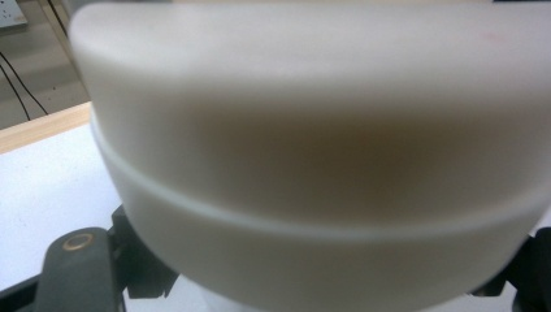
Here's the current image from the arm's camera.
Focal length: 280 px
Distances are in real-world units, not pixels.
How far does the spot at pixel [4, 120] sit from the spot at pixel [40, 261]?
1268 millimeters.
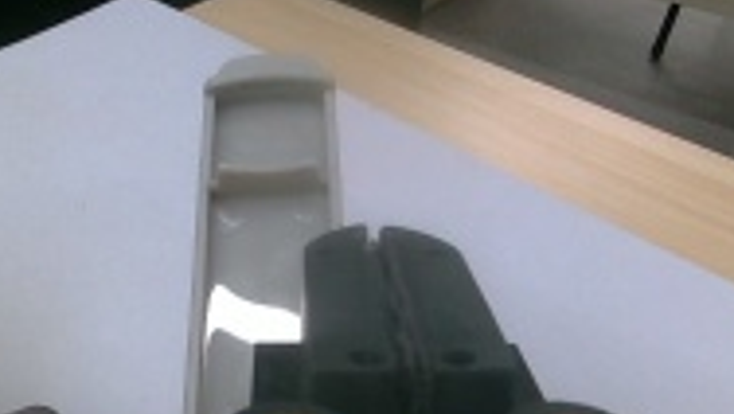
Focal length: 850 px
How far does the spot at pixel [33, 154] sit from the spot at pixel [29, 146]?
8 millimeters.
